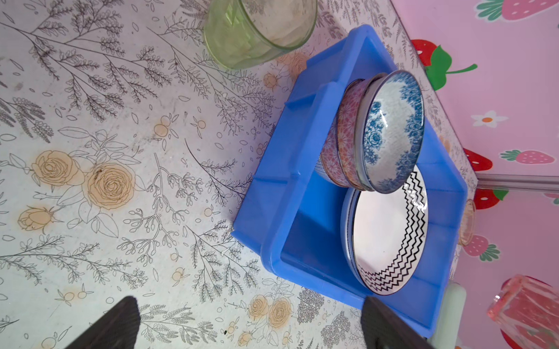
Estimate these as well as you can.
1. Range to the spot at 414,96? [mm]
277 mm.
2. Which object lies further away from the lens, the spot at 137,62 or the spot at 215,121?
The spot at 215,121.
3. The spot at 271,131 — depth? [mm]
298 mm.
4. Is the spot at 301,226 nearer to the camera than the spot at 32,208, or the other way round?
The spot at 32,208.
5. How far apart, point to point, are the spot at 32,208 and the spot at 414,96? [mm]
376 mm.
6. Camera distance of the spot at 431,213? [mm]
459 mm.
